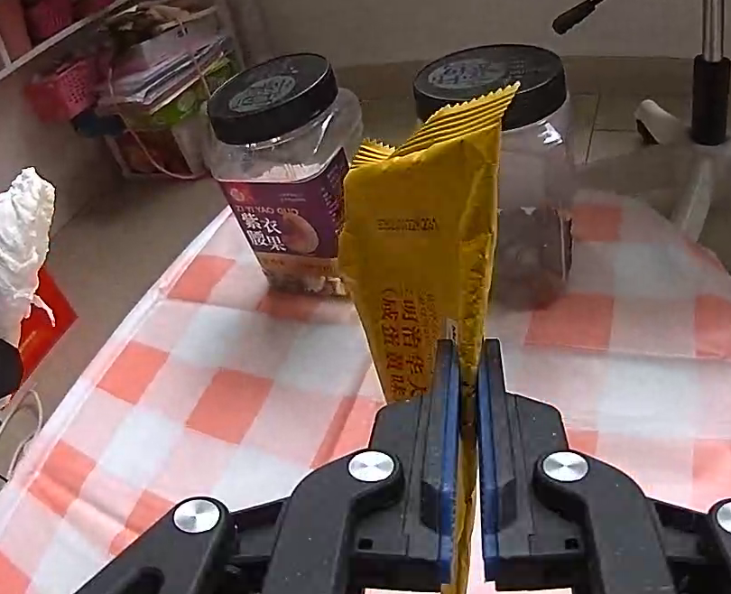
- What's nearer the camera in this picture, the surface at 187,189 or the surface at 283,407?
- The surface at 283,407.
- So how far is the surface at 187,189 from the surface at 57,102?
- 15.8 inches.
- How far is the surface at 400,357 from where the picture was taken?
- 6.2 inches.
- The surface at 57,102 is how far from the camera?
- 44.6 inches.
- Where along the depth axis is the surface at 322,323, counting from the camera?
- 16.6 inches.
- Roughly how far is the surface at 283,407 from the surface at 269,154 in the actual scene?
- 6.6 inches.
